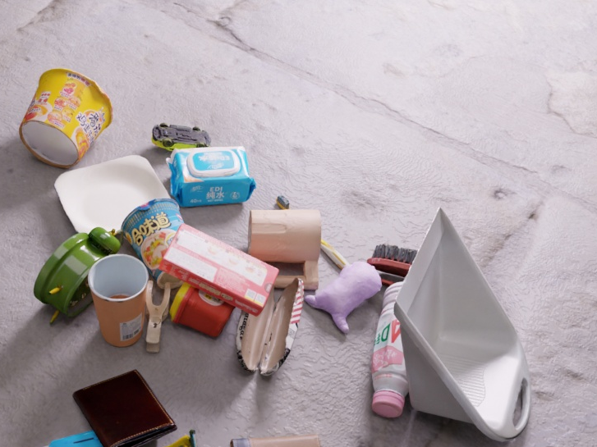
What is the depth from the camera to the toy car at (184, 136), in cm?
130.4
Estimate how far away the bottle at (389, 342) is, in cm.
104.0
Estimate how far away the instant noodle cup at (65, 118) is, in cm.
124.6
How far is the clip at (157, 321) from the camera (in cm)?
107.8
